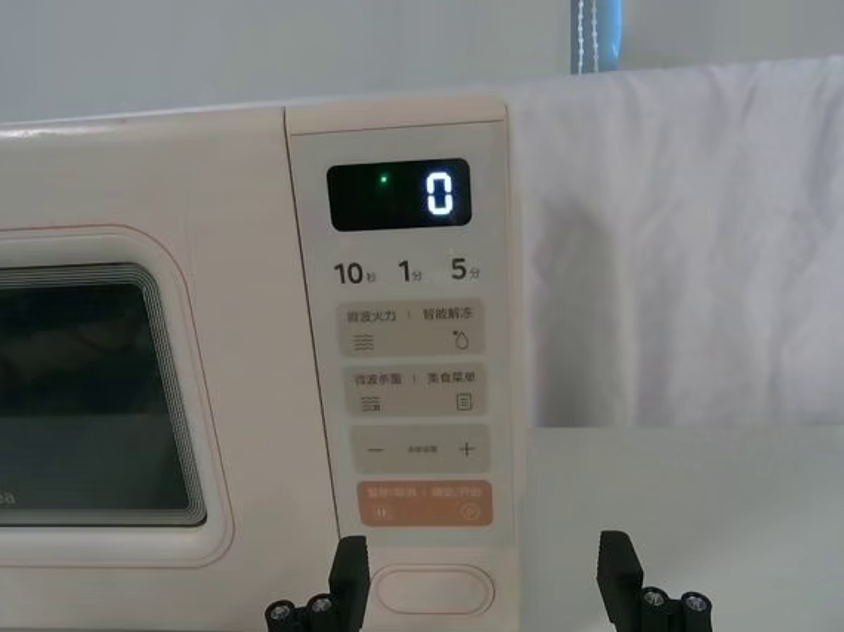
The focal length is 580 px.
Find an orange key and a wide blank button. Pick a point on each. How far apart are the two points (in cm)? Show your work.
Orange key: pixel (424, 504), depth ≈ 25.5 cm
Wide blank button: pixel (433, 589), depth ≈ 27.0 cm
Offset in the image plane ≈ 4.4 cm
Depth offset = 27.0 - 25.5 = 1.5 cm
Straight-line distance = sqrt(offset in the image plane^2 + depth offset^2) = sqrt(4.4^2 + 1.5^2) = 4.6 cm
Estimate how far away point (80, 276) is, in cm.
23.5
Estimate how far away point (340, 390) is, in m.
0.24
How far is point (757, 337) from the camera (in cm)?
56.6
